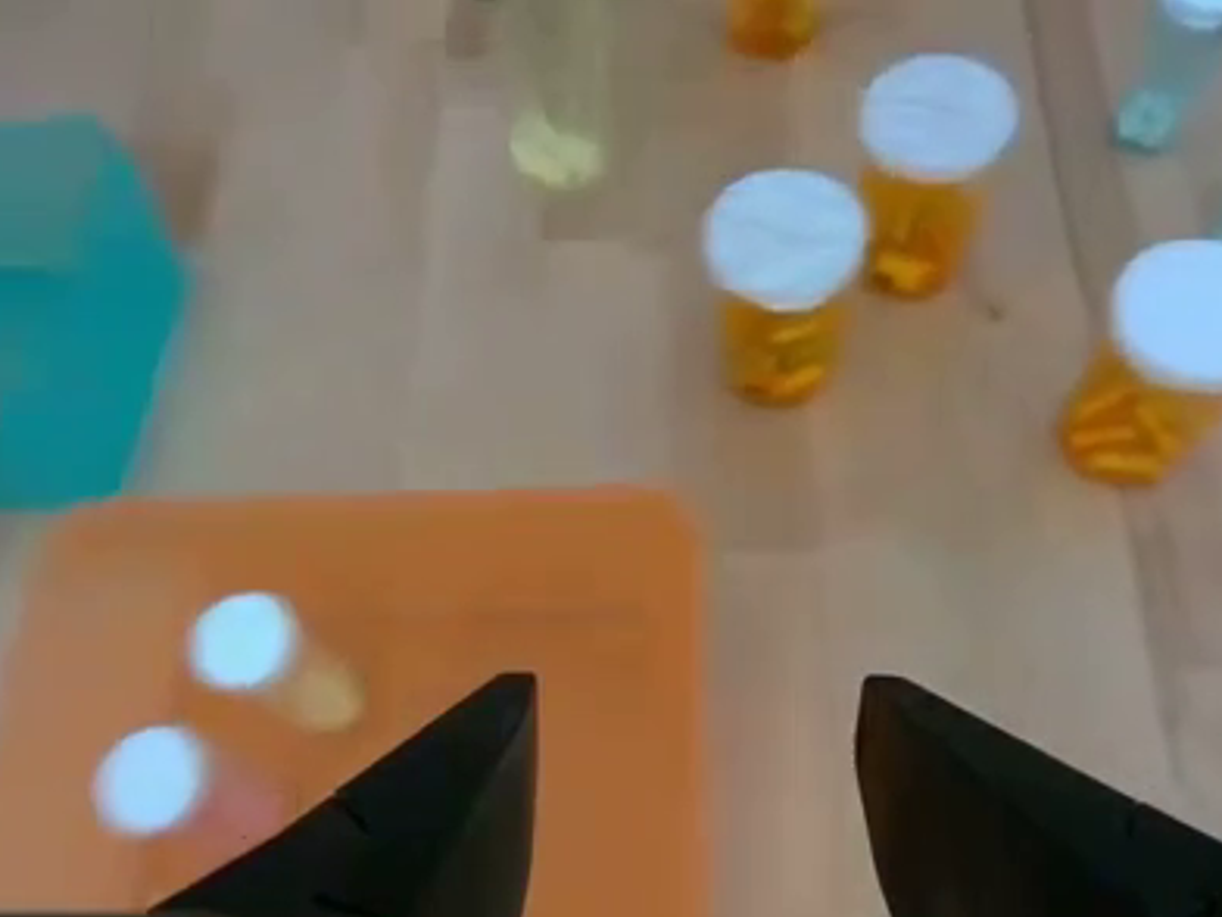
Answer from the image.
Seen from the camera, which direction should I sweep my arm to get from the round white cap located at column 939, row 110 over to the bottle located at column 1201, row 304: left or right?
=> right
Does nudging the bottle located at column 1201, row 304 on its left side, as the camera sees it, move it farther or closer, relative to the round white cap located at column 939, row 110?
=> farther
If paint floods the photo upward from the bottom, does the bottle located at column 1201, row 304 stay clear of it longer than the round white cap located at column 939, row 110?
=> no
